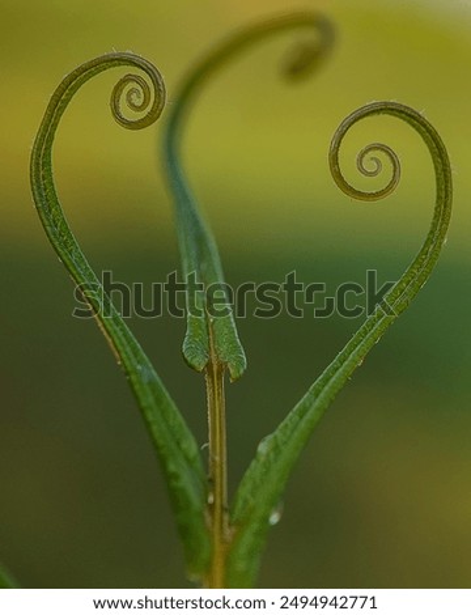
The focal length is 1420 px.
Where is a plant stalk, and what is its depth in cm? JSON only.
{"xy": [217, 467], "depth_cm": 16.2}
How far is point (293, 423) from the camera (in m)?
0.161
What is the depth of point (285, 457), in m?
0.159
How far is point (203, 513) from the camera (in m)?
0.158
